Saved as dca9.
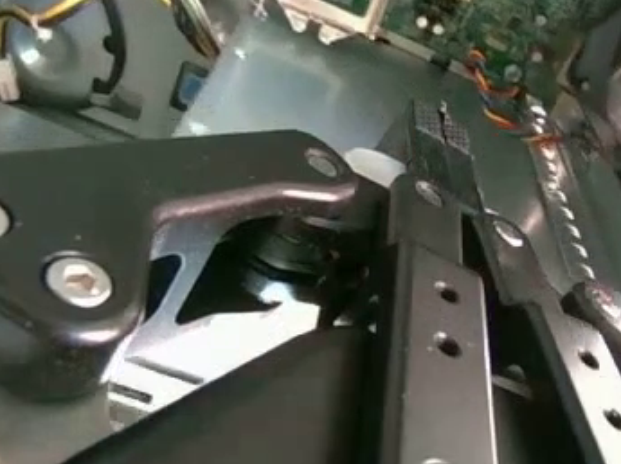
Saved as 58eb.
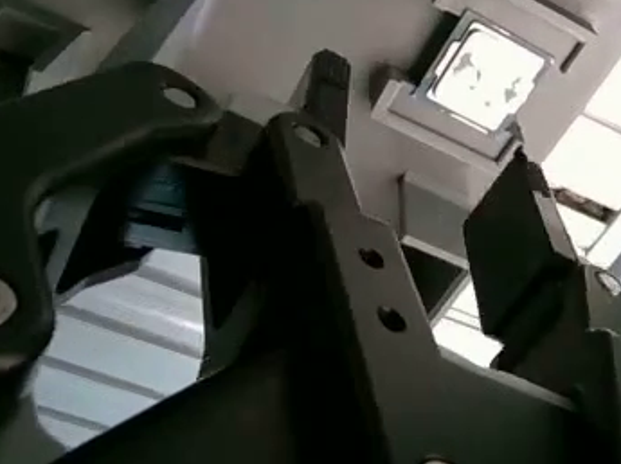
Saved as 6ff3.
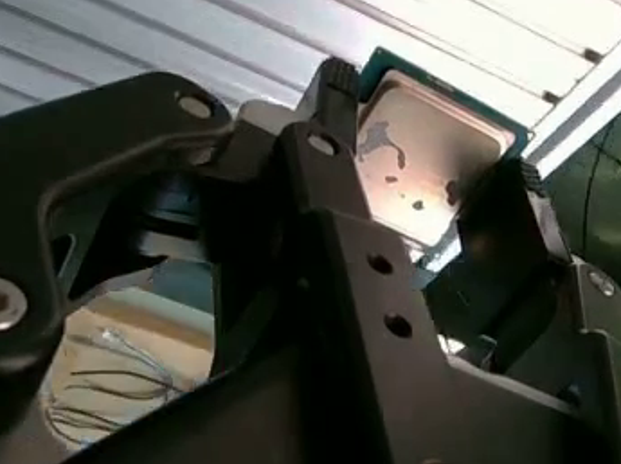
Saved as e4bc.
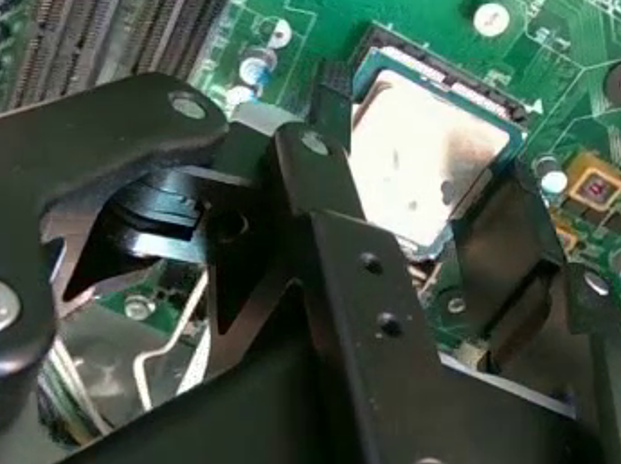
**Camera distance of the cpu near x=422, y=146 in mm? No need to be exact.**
148 mm

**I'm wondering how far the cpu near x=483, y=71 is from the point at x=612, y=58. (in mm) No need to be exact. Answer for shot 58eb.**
51 mm

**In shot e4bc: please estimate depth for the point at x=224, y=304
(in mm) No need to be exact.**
111 mm

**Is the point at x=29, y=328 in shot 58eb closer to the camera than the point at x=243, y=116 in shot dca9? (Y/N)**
Y

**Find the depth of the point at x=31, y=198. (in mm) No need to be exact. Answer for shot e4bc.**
79 mm

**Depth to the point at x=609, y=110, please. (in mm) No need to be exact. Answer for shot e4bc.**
159 mm

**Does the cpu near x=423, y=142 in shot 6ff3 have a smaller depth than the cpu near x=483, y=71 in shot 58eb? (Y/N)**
Y

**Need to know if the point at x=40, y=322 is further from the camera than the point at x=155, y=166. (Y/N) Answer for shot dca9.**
N

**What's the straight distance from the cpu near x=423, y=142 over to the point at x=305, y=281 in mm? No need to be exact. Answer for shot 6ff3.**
66 mm

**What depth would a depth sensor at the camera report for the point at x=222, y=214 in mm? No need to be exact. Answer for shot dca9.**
98 mm

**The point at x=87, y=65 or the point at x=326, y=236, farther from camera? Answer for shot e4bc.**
The point at x=87, y=65

